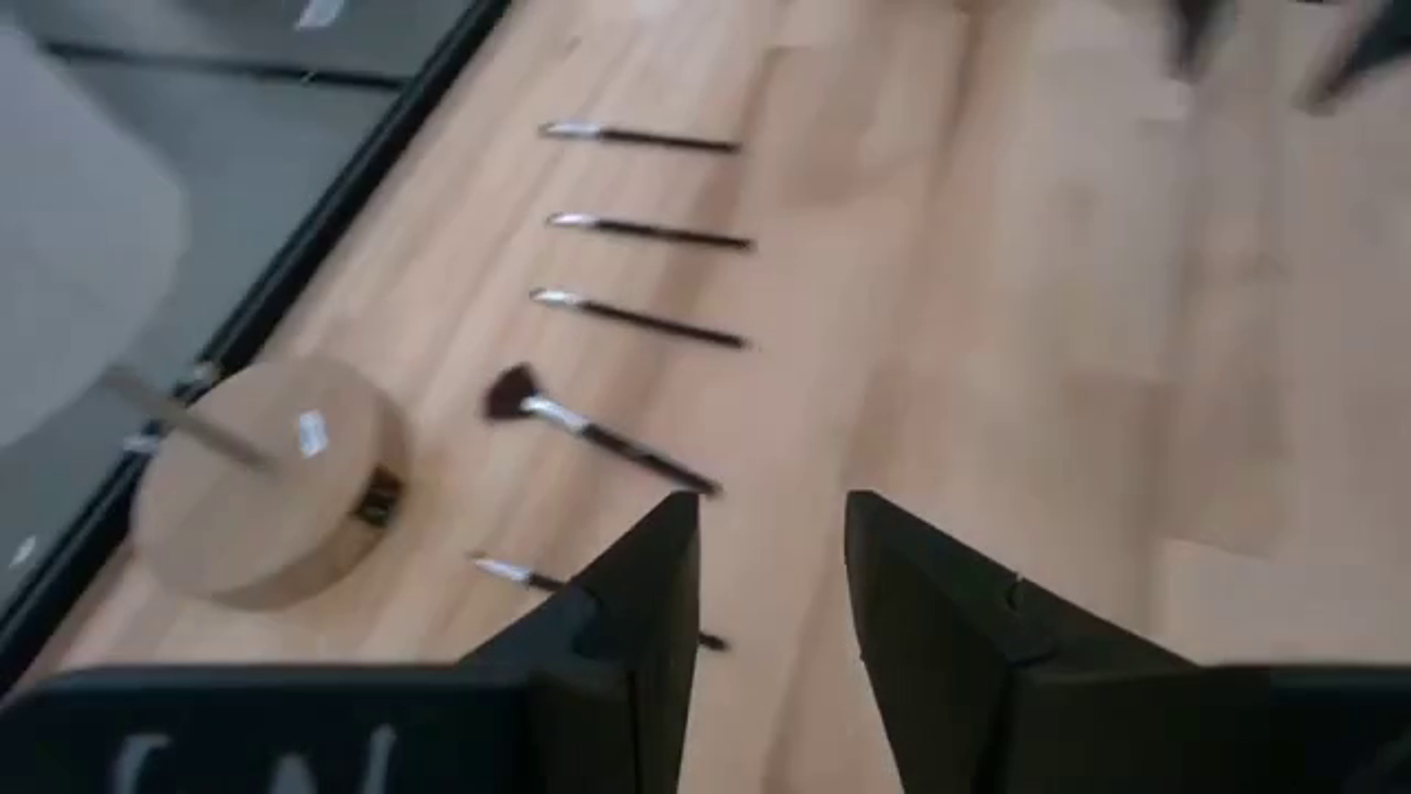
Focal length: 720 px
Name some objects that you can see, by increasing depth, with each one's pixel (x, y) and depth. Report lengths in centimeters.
- lamp with wooden base: [283, 477], 36.0 cm
- black makeup brush: [516, 393], 40.3 cm
- black makeup brush: [594, 131], 50.5 cm

